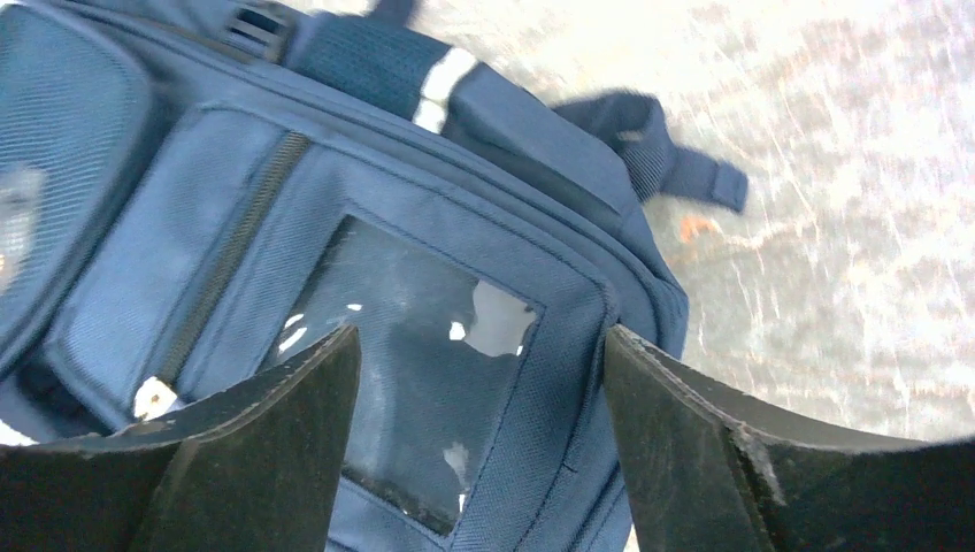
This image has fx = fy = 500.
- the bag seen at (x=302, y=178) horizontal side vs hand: Left
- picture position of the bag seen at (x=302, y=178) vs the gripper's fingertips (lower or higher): Higher
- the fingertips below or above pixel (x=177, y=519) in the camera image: Above
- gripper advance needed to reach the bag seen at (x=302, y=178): 5.0 centimeters
